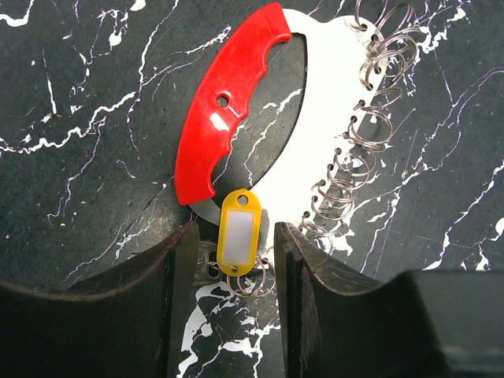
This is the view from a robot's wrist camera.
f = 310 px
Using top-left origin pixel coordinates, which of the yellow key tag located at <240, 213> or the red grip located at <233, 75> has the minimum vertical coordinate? the red grip
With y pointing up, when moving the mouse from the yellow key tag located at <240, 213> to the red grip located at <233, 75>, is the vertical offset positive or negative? positive
